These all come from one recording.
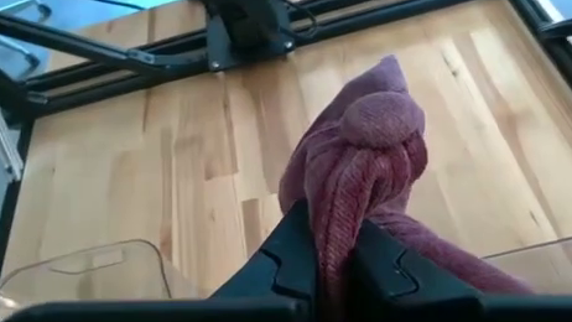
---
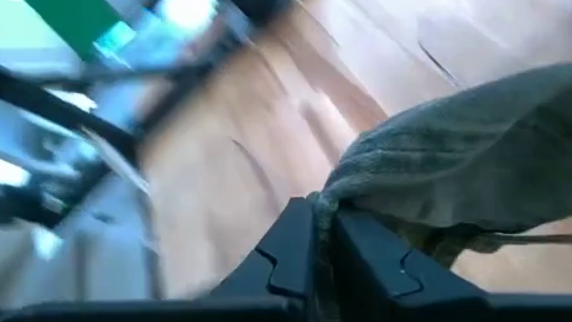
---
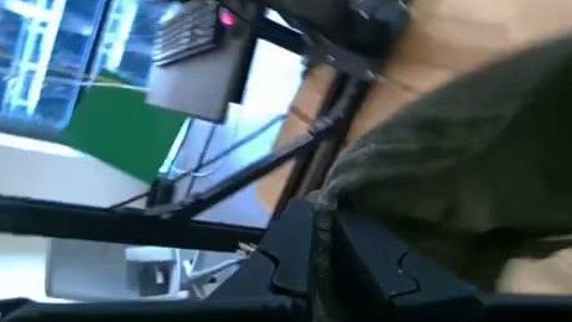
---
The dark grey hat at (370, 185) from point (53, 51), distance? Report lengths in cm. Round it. About 370 cm
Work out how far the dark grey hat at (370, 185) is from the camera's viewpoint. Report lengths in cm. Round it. About 11 cm
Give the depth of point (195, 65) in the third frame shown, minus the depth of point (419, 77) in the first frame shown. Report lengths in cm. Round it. 61 cm
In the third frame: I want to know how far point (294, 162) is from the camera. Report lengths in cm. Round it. About 73 cm
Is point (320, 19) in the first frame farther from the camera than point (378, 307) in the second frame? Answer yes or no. Yes
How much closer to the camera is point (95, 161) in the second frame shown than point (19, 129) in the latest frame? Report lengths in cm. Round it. 241 cm
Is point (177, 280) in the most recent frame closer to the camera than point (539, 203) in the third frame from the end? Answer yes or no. No
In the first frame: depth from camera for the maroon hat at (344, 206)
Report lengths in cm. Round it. About 8 cm
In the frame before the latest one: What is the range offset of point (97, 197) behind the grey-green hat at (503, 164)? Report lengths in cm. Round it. About 72 cm
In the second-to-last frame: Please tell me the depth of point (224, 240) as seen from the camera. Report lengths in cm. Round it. About 55 cm
